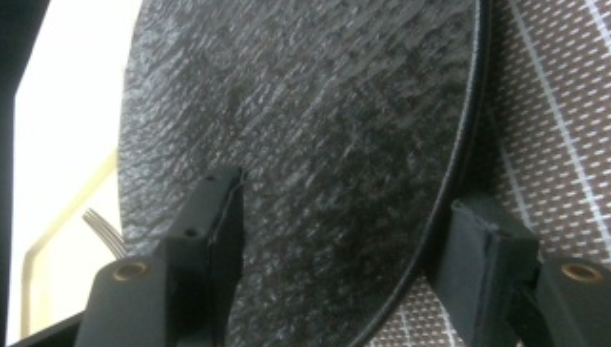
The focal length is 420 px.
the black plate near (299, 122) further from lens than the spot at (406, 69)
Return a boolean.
True

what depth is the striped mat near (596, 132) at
8.5 cm.

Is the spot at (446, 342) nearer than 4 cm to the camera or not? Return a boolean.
False

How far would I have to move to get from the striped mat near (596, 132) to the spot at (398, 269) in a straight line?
5.0 cm.

